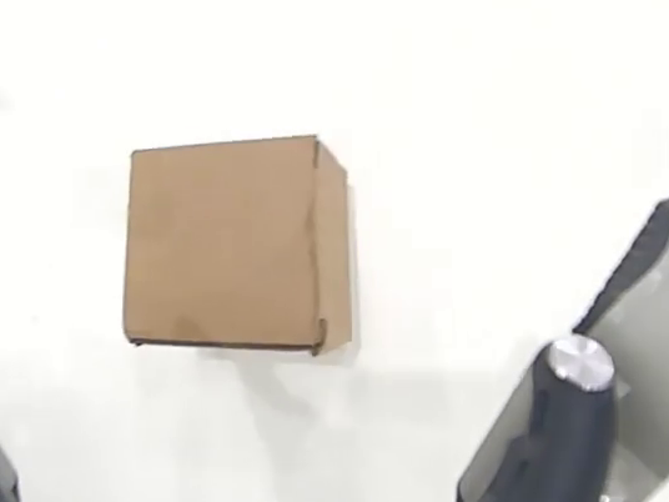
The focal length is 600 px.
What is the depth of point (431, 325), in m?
0.284
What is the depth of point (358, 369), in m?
0.289
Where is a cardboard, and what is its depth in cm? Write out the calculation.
Position in the image: (234, 234)
Edge pixels: (237, 142), (237, 346)
Span in pixels = 346 - 142 = 204 px
True span ≈ 7.9 cm
Depth = focal length · true span / span in pixels = 600 · 7.9 / 204 = 23.2 cm
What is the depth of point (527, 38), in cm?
30.0
